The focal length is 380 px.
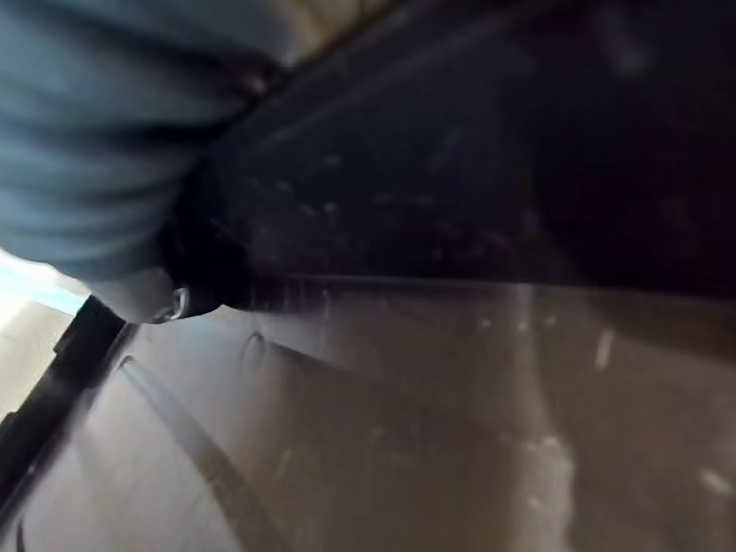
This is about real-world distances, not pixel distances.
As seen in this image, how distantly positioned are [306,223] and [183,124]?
2.8 centimetres

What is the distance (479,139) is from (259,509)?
0.336ft

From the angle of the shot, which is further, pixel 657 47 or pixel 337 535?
pixel 337 535

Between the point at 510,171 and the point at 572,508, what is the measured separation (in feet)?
0.18

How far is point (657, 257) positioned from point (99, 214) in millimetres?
98

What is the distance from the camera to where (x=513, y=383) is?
0.250 feet

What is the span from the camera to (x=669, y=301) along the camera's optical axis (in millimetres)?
57

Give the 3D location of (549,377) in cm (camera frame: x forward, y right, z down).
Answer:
(6.9, 3.2, 1.8)

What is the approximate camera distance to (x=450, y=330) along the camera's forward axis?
8.7cm

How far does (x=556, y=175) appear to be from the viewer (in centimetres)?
6.5

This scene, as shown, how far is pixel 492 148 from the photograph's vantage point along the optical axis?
0.06 metres

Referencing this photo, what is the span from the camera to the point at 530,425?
0.07 meters

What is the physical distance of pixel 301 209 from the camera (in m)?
0.07

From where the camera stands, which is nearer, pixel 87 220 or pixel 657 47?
pixel 657 47

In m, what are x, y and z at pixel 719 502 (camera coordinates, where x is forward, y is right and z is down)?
(0.045, 0.042, 0.027)

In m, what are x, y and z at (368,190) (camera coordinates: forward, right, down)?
(0.066, 0.000, -0.015)

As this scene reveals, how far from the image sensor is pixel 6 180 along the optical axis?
0.06m

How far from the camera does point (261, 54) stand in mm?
55

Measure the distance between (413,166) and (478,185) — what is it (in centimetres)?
1.3

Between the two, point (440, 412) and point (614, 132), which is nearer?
point (614, 132)

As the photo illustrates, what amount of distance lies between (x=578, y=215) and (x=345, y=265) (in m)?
0.04
